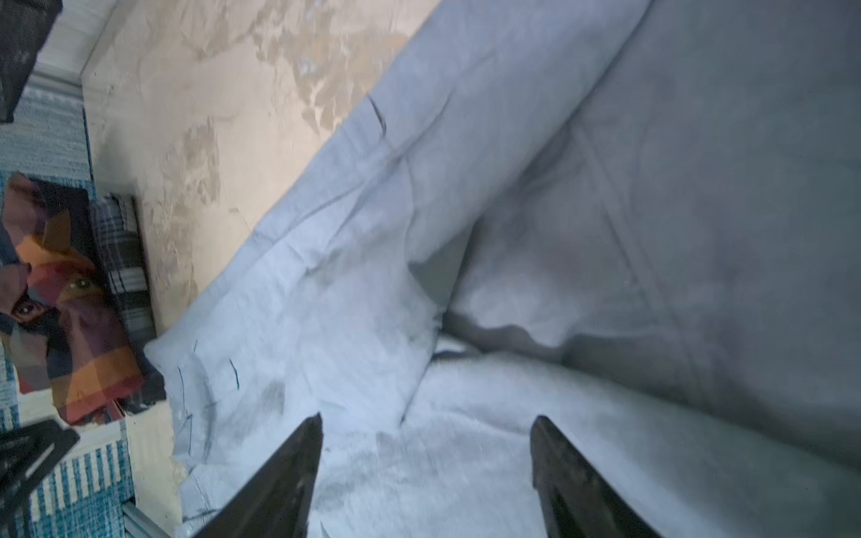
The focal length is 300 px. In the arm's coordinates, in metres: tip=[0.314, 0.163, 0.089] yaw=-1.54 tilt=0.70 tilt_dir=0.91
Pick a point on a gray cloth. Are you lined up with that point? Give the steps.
Gray cloth: at (641, 139)
Going straight down, the gripper lands at: (501, 362)
Gap right in the image ≈ 0.058 m
Gap up in the image ≈ 0.096 m
Image right, in the arm's axes = (cos(yaw), sin(yaw)) = (cos(-1.54), sin(-1.54)) = (0.031, -1.000)
Image up, in the arm's axes = (-sin(yaw), cos(yaw)) = (1.000, 0.031)
Move = gap right × image right + gap up × image up = 0.058 × (0.031, -1.000) + 0.096 × (1.000, 0.031) = (0.098, -0.055) m
Goal = tip + move = (0.314, 0.163) + (0.098, -0.055) = (0.412, 0.108) m
Distance to move = √(0.098² + (-0.055)²) = 0.112 m
Lined up (within 0.02 m)? 0.112 ≥ 0.02, so no
